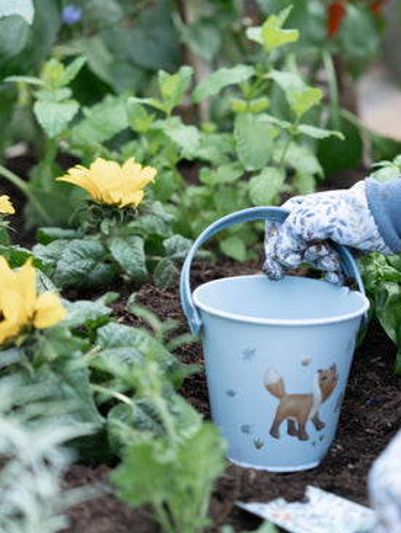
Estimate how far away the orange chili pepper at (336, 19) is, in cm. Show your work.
Opposite edges: (336, 0), (334, 35)
Physical span ≈ 7.8 cm
Span in pixels = √((336 − 334)² + (35 − 0)²) = 35 px
Focal length ≈ 1050 px
Depth = focal length × physical span ÷ span in pixels = 1050 × 7.8 ÷ 35 = 234.0 cm
